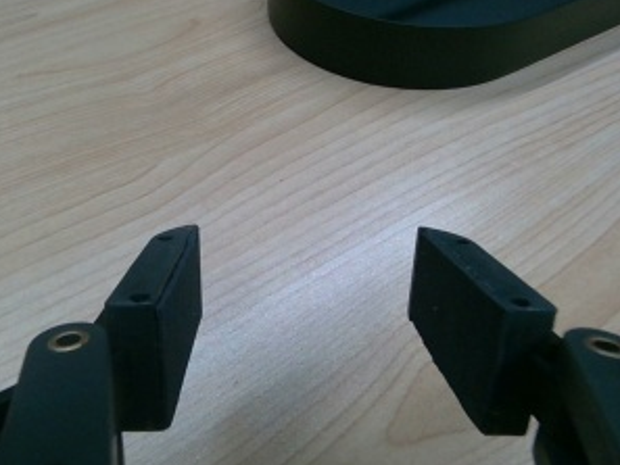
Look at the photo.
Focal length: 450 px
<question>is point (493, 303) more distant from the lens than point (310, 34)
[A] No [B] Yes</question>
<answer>A</answer>
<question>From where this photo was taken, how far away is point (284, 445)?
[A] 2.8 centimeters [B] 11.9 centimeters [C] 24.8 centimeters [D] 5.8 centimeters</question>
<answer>B</answer>
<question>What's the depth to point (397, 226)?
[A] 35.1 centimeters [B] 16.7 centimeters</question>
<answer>B</answer>
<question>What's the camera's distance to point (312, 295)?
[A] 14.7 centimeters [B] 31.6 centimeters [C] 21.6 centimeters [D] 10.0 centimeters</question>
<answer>A</answer>
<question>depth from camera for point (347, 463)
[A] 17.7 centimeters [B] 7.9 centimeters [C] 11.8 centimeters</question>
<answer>C</answer>
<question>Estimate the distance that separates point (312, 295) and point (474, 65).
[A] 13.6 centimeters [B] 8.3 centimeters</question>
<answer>A</answer>
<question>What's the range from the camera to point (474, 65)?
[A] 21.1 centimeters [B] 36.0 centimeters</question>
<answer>A</answer>
